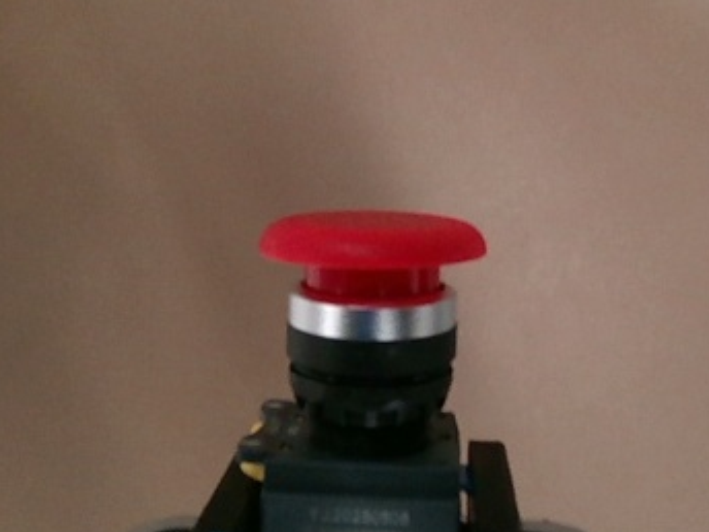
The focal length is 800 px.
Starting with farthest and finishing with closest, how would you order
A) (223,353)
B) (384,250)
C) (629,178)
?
(223,353)
(629,178)
(384,250)

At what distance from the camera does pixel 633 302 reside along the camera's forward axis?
0.47 m

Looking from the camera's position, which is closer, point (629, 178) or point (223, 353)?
point (629, 178)

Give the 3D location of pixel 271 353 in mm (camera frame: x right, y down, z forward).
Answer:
(-49, 52, 493)

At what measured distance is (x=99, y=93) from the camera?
1.597 feet

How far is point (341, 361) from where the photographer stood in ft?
0.42

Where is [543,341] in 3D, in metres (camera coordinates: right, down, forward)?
(0.114, 0.045, 0.478)

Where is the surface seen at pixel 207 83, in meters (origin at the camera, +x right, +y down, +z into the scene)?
(-0.088, -0.110, 0.481)

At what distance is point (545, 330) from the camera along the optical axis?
47.7cm

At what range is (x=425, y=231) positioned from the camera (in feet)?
0.43

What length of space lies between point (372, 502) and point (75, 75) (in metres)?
0.42

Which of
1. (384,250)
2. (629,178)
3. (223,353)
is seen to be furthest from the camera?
(223,353)

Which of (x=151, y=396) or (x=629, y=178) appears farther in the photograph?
(x=151, y=396)

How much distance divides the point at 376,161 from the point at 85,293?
0.631 feet

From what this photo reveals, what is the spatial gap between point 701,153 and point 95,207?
36.6cm

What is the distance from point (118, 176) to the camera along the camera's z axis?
491 mm

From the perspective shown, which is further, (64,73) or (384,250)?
(64,73)

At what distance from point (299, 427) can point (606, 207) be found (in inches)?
14.54

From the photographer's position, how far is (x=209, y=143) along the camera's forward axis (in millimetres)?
484

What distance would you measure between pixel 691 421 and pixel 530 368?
4.07 inches

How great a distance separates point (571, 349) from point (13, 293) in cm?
33.9

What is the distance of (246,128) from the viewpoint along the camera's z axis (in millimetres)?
481

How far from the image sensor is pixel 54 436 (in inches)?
20.08
